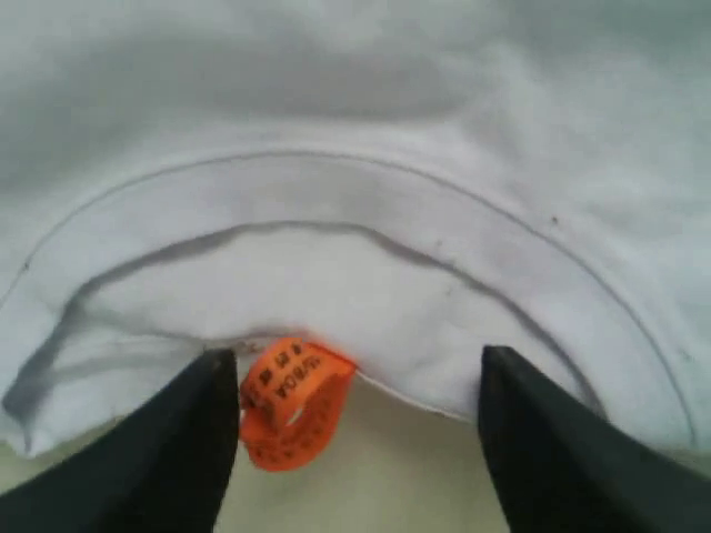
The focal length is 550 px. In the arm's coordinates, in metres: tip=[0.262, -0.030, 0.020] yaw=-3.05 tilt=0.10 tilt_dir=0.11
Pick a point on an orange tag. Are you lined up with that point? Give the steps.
Orange tag: at (294, 389)
Spot straight below the gripper: (370, 324)
Offset right in the image ≈ -0.018 m
Offset up in the image ≈ -0.010 m
Image right, in the arm's axes = (cos(yaw), sin(yaw)) = (cos(-3.05), sin(-3.05)) = (-0.996, -0.091)
Image up, in the arm's axes = (-sin(yaw), cos(yaw)) = (0.091, -0.996)
Move = offset right * image right + offset up * image up = -0.018 * (-0.996, -0.091) + (-0.010) * (0.091, -0.996) = (0.017, 0.012) m
Goal = tip + move = (0.262, -0.030) + (0.017, 0.012) = (0.279, -0.018) m
Length of the move = sqrt(0.017^2 + 0.012^2) = 0.021 m
Lined up (within 0.02 m)? 0.021 >= 0.02, so no
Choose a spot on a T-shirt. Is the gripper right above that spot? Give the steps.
T-shirt: at (416, 183)
Spot straight below the gripper: (370, 324)
Offset right in the image ≈ 0.009 m
Offset up in the image ≈ 0.037 m
Image right, in the arm's axes = (cos(yaw), sin(yaw)) = (cos(-3.05), sin(-3.05)) = (-0.996, -0.091)
Image up, in the arm's axes = (-sin(yaw), cos(yaw)) = (0.091, -0.996)
Move = offset right * image right + offset up * image up = 0.009 * (-0.996, -0.091) + 0.037 * (0.091, -0.996) = (-0.006, -0.038) m
Goal = tip + move = (0.262, -0.030) + (-0.006, -0.038) = (0.256, -0.068) m
Length of the move = sqrt((-0.006)^2 + (-0.038)^2) = 0.038 m
Lined up (within 0.02 m)? 0.038 >= 0.02, so no
